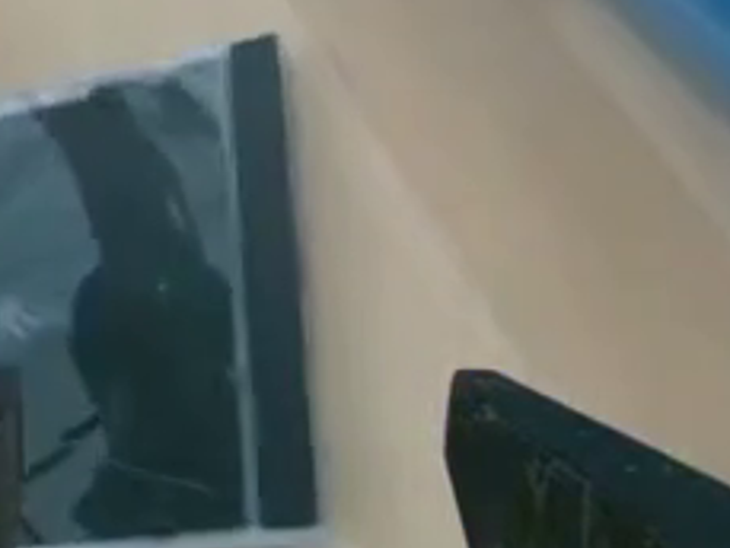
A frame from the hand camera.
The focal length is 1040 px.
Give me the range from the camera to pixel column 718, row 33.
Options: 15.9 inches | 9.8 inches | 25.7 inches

9.8 inches

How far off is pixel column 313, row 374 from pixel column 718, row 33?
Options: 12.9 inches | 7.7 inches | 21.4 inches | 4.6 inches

4.6 inches

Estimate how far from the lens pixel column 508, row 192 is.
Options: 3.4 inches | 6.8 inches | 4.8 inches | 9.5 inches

9.5 inches

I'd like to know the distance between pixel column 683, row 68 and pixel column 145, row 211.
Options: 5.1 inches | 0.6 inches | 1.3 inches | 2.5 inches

5.1 inches

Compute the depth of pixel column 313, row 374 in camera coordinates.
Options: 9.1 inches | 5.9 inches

9.1 inches

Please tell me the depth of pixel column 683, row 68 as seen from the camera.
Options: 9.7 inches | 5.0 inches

9.7 inches

